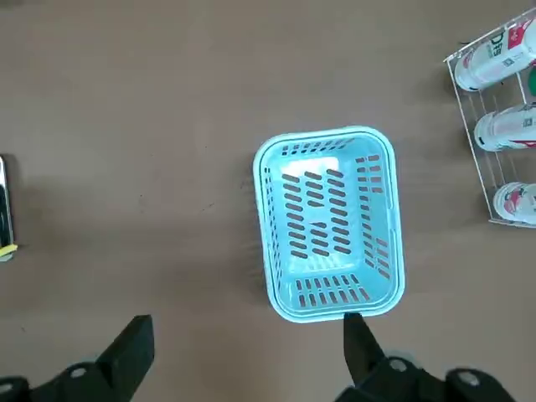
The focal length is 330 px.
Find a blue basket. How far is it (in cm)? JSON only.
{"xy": [327, 235], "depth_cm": 61.2}
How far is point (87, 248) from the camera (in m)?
0.627
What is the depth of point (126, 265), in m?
0.628
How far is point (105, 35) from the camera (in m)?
0.598
